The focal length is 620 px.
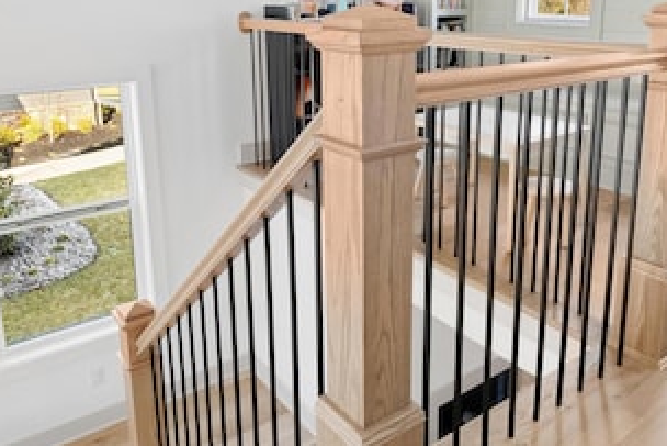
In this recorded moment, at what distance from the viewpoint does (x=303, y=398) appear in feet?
14.3

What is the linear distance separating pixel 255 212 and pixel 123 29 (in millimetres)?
2395

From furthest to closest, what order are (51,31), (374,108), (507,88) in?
(51,31), (507,88), (374,108)

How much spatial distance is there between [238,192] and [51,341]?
1.35m

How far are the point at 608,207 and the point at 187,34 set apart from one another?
102 inches

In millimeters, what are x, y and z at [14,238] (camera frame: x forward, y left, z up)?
(3637, 1791, -56)

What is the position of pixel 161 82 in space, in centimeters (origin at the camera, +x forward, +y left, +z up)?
(356, 100, 83)

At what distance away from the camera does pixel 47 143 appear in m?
3.54

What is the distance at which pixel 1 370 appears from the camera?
3587 mm

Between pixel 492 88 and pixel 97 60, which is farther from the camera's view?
pixel 97 60

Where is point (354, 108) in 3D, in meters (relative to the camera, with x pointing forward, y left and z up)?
(1.08, -0.04, 0.21)

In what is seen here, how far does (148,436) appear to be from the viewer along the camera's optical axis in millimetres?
2630

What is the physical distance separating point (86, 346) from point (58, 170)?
1.03m

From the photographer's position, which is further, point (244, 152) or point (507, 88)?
point (244, 152)

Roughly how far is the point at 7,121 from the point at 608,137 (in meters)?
3.41

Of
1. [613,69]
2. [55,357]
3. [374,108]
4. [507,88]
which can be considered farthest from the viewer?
[55,357]

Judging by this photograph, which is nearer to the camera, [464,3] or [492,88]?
[492,88]

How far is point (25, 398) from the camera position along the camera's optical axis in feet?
12.2

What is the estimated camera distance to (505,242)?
2909 millimetres

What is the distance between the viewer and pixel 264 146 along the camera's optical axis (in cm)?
398

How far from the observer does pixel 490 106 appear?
168 inches

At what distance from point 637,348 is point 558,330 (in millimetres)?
261

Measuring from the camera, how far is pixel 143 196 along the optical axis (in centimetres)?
377
